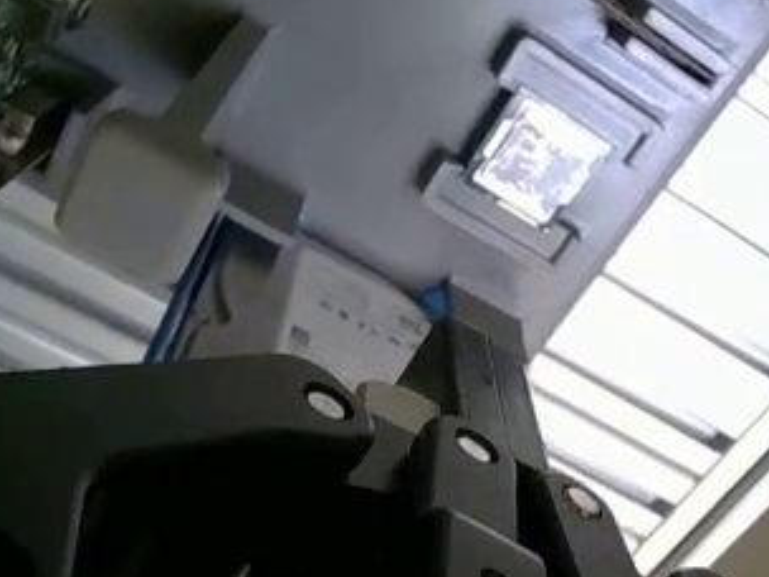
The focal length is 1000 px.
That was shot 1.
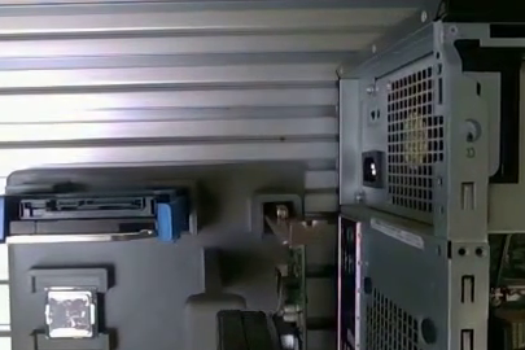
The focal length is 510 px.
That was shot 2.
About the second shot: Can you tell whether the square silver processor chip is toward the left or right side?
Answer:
left
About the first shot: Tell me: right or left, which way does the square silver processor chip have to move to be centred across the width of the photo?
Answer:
left
